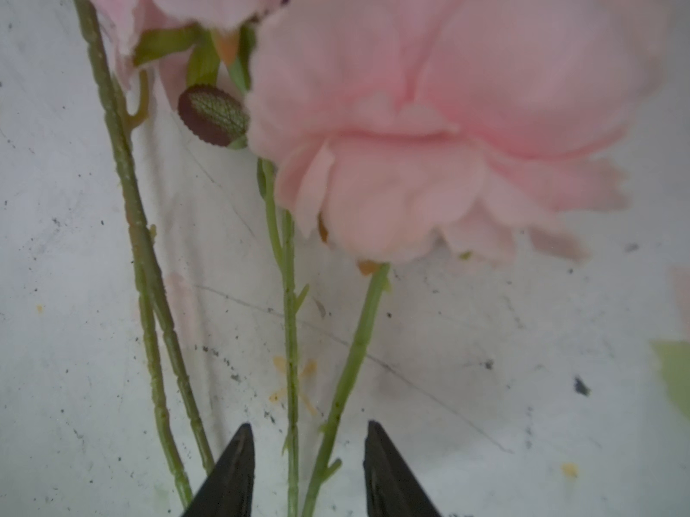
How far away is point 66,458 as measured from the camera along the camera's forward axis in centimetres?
14.2

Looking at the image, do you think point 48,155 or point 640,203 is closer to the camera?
point 640,203

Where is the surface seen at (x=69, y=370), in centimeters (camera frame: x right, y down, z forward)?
(-15.1, 5.7, 13.8)

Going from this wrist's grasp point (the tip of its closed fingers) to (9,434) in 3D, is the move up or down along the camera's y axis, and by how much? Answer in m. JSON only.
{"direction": "down", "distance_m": 0.047}

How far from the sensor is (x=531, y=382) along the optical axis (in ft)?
0.335

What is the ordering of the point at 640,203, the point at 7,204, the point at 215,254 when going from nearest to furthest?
1. the point at 640,203
2. the point at 215,254
3. the point at 7,204

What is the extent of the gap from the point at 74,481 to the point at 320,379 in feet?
0.536

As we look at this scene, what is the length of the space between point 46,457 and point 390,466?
20.9 cm

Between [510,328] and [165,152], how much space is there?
0.150 m

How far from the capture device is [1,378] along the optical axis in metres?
0.148

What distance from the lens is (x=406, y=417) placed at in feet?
0.357

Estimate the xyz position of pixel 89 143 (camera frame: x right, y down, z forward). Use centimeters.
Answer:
(-12.4, -5.2, 12.8)

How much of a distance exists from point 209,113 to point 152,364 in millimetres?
110

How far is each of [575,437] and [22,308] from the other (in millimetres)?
262

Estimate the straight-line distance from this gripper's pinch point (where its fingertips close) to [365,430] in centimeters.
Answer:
2.8

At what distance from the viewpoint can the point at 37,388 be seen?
5.63 inches

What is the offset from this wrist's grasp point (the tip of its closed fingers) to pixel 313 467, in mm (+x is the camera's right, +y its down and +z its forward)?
(-2, 26, 23)

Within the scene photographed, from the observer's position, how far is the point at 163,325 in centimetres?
12.5

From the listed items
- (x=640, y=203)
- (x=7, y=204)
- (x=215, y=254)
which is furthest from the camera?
(x=7, y=204)

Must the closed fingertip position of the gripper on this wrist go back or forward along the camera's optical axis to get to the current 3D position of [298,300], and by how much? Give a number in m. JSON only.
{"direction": "forward", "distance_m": 0.021}

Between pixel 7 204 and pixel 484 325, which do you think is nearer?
pixel 484 325

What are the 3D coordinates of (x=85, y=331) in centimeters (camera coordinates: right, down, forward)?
(-13.7, 3.6, 13.4)

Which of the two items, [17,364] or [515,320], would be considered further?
[17,364]

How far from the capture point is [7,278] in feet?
0.469

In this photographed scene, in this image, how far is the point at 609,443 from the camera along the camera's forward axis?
0.099 meters

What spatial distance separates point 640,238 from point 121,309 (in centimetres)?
20.0

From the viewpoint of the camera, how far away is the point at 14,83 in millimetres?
134
